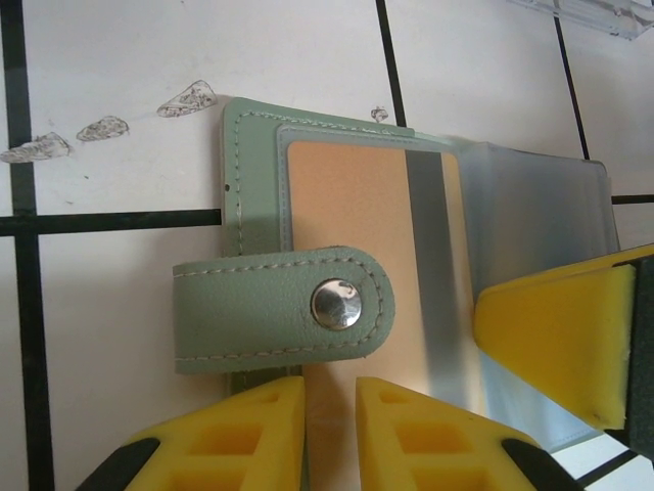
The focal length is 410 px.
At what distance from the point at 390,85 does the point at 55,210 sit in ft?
0.328

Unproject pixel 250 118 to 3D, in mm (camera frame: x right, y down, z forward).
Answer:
(-19, -33, 101)

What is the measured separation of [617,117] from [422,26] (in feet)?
0.388

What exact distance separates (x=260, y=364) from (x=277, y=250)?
2.9 centimetres

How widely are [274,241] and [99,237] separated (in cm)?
3.8

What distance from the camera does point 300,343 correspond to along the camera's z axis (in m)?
0.077

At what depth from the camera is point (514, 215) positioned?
13.6 centimetres

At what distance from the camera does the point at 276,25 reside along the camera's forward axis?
113mm

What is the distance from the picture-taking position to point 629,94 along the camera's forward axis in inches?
7.87

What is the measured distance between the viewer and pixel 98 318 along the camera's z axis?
83mm

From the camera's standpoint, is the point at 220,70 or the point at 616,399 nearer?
the point at 616,399

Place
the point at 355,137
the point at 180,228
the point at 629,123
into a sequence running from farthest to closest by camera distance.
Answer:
the point at 629,123
the point at 355,137
the point at 180,228

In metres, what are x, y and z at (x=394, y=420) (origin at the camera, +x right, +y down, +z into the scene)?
(0.012, 0.030, 0.070)

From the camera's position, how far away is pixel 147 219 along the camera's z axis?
0.295ft

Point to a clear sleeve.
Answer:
(531, 225)

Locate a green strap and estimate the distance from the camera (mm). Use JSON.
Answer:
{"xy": [255, 312], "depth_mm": 77}

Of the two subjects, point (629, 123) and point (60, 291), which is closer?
point (60, 291)

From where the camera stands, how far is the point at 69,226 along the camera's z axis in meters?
0.083

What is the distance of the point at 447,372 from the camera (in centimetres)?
11.2
